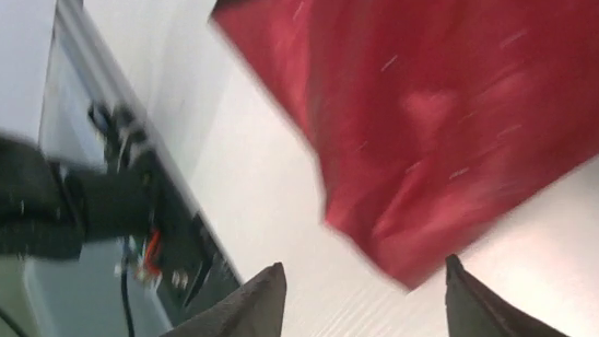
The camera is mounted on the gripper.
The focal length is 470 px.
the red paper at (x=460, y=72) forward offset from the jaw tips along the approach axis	7.0 centimetres
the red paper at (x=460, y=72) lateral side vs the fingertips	right
